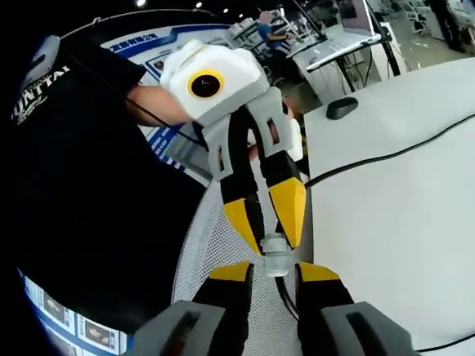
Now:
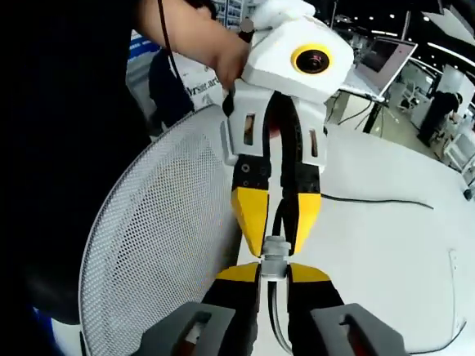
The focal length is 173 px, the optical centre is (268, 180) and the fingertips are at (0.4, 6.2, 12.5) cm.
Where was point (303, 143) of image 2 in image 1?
[263, 138]
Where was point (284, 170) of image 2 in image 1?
[262, 170]
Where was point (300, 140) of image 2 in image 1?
[261, 137]
